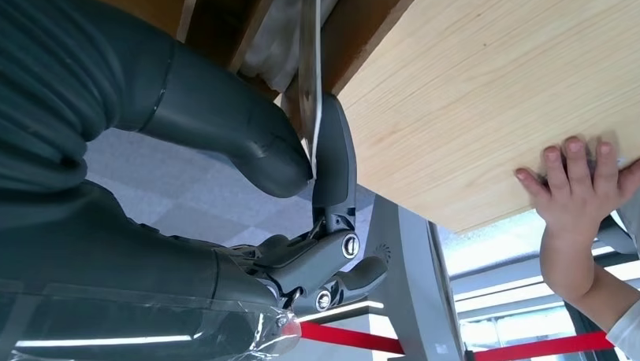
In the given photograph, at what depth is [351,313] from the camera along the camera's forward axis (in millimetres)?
3100

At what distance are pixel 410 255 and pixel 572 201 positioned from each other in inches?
34.99

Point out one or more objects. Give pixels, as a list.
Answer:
- thin white room key card [308, 75]

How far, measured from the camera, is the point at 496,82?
0.296 metres

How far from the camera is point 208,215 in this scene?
2.037 metres

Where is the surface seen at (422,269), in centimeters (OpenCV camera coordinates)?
(38.9, 33.9, 128.4)

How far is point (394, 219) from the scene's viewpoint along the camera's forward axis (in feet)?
4.335

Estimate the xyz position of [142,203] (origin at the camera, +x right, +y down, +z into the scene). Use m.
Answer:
(-0.986, 0.127, 1.886)

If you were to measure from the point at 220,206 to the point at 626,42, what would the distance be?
1.899 meters

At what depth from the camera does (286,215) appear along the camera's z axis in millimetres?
2080

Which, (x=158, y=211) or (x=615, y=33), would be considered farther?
(x=158, y=211)

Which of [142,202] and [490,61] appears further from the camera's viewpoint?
[142,202]

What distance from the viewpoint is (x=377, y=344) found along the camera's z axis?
1079mm

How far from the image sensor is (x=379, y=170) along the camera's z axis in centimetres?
40.0

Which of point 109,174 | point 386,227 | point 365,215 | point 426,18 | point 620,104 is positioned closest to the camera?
point 426,18

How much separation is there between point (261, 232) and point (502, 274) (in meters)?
2.334

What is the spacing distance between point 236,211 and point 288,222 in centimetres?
34.3

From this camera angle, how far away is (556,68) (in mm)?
285
